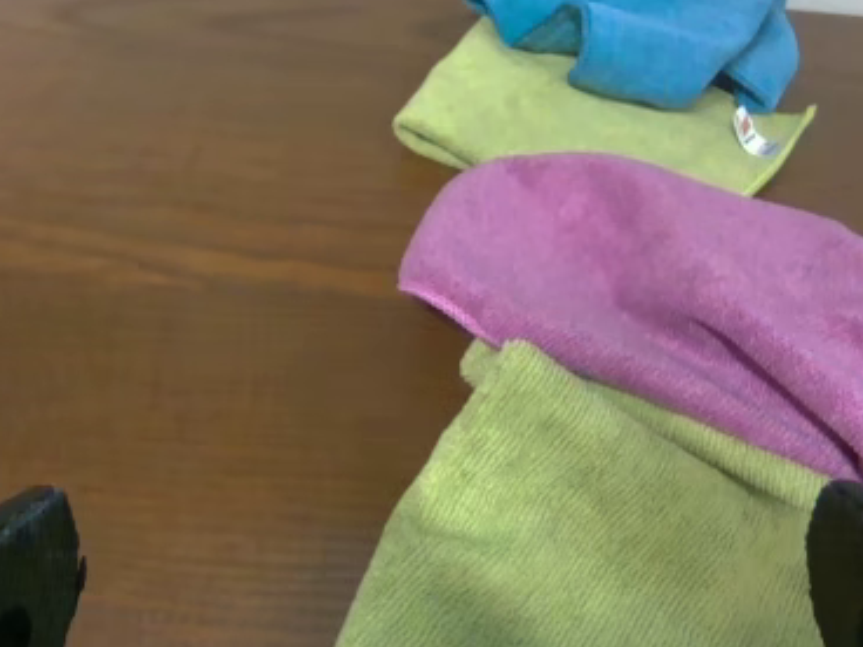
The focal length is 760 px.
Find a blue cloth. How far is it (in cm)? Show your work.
Pixel: (669, 22)
Endpoints: (491, 18), (793, 36)
Apparent span = √((793 - 491)² + (36 - 18)²) = 303 px
Actual span ≈ 19.3 cm
Depth = focal length × actual span / apparent span = 760 × 19.3 / 303 = 48.4 cm
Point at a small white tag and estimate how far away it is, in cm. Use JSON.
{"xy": [763, 148], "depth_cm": 42.7}
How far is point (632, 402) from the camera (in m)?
0.25
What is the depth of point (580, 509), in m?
0.23
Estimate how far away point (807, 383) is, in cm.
23.9
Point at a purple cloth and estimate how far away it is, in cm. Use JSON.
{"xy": [702, 294], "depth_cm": 26.6}
